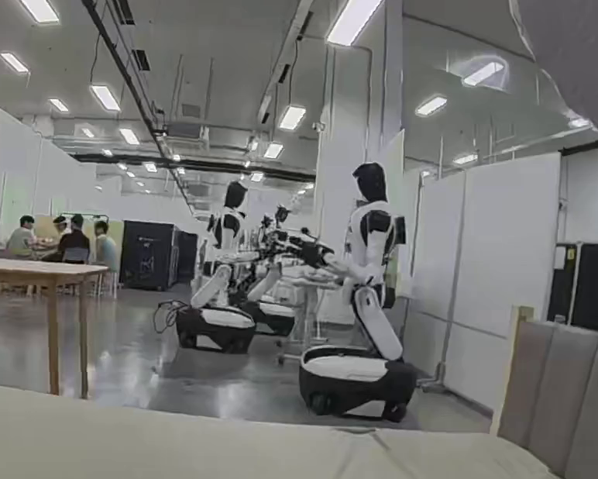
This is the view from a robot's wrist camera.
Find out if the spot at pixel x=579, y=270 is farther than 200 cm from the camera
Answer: yes
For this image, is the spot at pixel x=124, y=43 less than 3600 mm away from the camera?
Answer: no
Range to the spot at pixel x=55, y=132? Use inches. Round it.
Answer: 310 in from the camera.
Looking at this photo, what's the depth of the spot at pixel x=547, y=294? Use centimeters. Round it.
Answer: Around 248 cm.
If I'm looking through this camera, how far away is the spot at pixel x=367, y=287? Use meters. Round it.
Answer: Somewhere near 2.64 m.
